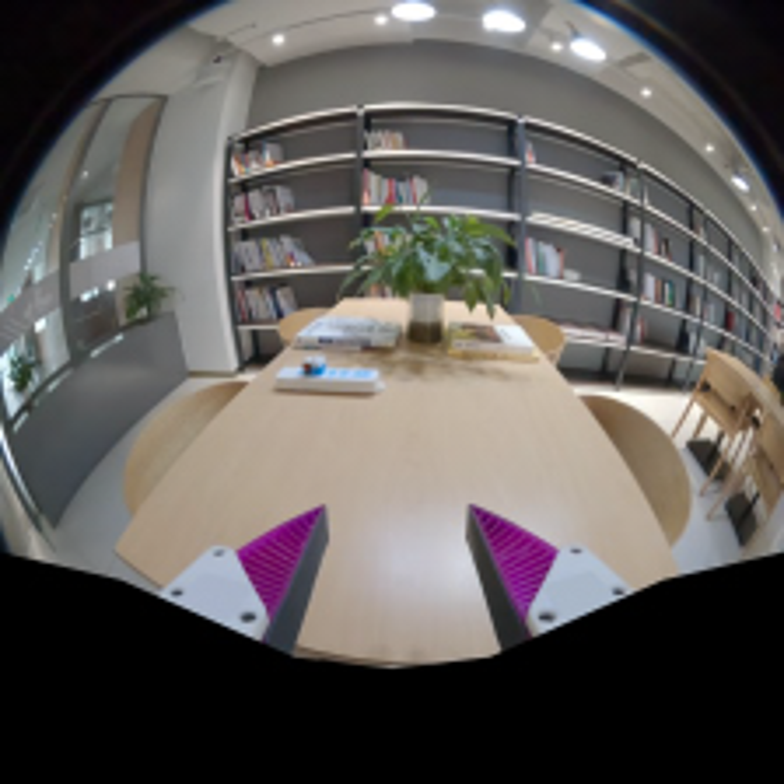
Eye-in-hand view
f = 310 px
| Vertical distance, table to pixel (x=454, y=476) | 0.000 meters. |
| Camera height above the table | 0.273 meters. |
